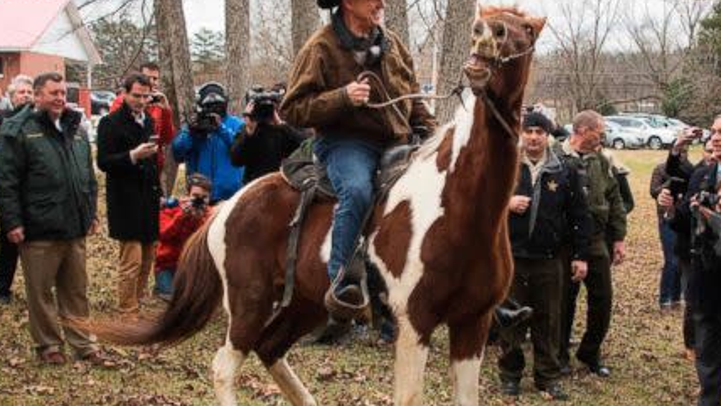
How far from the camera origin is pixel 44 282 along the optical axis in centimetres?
736

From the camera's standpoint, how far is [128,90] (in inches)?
339

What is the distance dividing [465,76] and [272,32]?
41.3 meters

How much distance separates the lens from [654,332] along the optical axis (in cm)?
1010

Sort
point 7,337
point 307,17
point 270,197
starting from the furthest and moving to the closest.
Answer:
point 307,17 > point 7,337 > point 270,197

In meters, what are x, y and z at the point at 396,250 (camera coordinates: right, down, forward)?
(0.20, 0.26, 4.96)

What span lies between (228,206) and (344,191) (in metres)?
1.13

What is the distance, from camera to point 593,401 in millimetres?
7345

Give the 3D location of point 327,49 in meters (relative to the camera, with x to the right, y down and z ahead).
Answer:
(-0.20, -0.92, 5.39)

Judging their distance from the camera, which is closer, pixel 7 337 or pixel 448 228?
pixel 448 228

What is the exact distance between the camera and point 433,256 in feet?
15.8

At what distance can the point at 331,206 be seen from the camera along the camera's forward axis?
5.46m

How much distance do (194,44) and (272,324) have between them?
49.6 meters

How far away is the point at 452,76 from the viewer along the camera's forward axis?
1151 centimetres

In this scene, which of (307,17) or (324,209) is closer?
(324,209)

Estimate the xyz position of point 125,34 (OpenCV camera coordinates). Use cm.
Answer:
(-1131, -811, 4327)

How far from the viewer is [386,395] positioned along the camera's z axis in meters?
7.12

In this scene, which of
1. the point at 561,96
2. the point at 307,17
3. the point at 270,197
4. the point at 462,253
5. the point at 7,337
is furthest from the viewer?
the point at 561,96

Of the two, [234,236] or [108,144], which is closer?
[234,236]

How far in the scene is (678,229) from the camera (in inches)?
322

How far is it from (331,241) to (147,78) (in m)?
4.11

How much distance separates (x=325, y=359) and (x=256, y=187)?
270cm

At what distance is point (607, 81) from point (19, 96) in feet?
180
